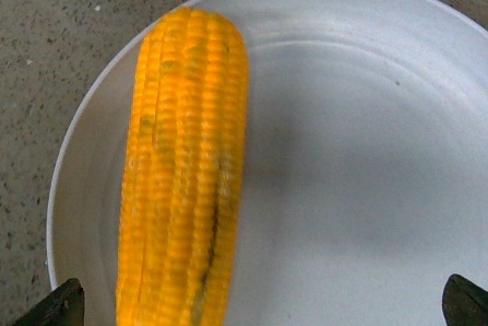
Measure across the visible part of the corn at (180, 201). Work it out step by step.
True size ≈ 4.5 cm
Edges: (123, 196), (238, 208)
Size in the image = √((238 - 123)² + (208 - 196)²) = 116 px
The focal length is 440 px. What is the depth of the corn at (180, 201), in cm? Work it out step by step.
Distance from the camera = focal length · true size / size in the image = 440 · 4.5 / 116 = 17.1 cm
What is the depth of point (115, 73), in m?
0.192
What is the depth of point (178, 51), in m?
0.169
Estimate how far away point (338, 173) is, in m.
0.201
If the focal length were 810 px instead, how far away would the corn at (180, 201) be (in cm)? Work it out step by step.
Distance from the camera = focal length · true size / size in the image = 810 · 4.5 / 116 = 31.4 cm
